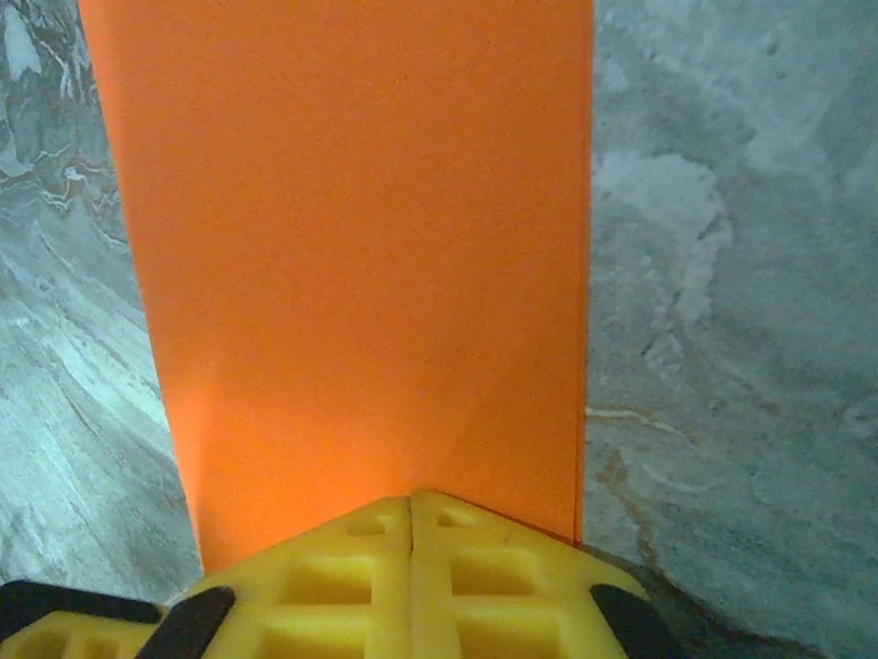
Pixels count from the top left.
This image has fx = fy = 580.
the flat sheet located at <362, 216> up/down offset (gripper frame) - 2 in up
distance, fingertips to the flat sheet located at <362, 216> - 2 in
